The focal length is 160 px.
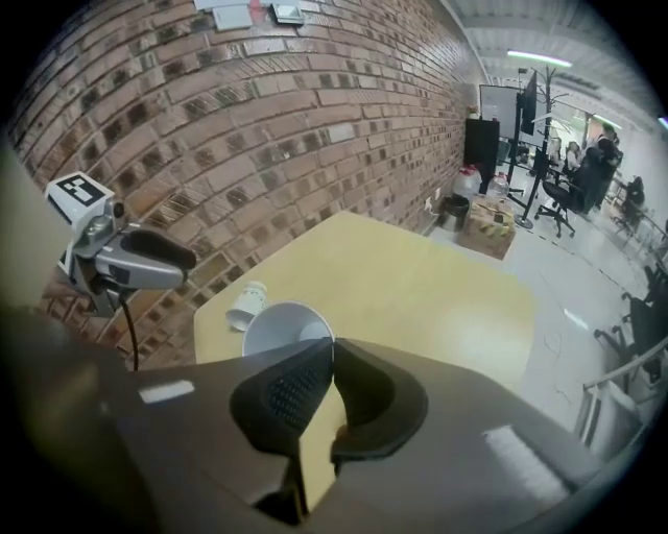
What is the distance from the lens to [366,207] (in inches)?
26.66

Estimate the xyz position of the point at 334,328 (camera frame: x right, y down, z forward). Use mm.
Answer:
(1, 118, 262)

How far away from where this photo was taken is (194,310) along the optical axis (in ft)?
1.219

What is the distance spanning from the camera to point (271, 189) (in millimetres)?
397

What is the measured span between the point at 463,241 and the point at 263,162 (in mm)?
1539

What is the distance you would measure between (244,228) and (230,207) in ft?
0.233

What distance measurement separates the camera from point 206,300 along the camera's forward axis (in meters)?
0.389

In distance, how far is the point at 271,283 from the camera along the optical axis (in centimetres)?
38.3

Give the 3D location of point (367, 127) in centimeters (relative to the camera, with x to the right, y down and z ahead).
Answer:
(13.0, -50.5, 49.0)

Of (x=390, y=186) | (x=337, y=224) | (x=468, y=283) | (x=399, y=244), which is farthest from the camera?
(x=390, y=186)

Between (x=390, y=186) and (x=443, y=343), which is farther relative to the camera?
(x=390, y=186)

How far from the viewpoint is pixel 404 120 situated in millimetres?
584

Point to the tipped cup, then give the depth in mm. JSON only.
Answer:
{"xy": [246, 305], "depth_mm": 267}

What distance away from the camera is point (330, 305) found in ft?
0.976

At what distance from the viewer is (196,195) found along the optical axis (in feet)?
0.924

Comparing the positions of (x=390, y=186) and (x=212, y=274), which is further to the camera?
(x=390, y=186)

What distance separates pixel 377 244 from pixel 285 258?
0.844 feet

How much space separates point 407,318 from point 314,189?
0.444 metres
